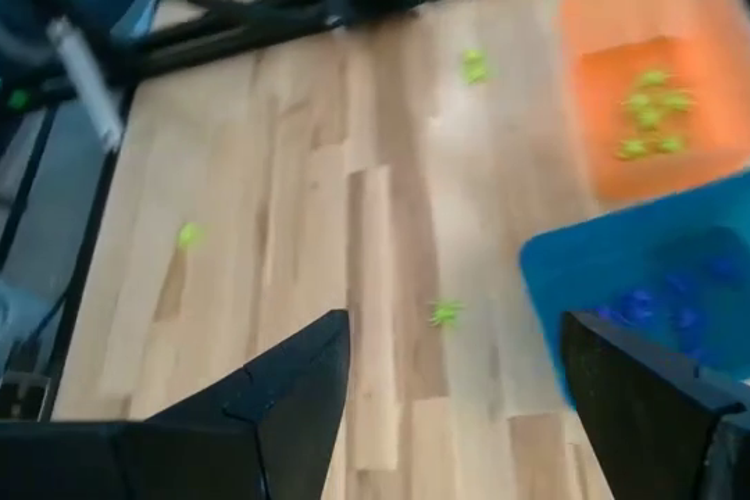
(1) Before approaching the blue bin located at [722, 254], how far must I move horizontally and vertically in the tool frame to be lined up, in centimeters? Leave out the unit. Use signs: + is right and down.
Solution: +22.2, +6.8
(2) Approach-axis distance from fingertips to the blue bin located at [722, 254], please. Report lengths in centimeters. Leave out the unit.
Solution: 22.4
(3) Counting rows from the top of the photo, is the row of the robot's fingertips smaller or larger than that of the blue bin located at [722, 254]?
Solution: larger
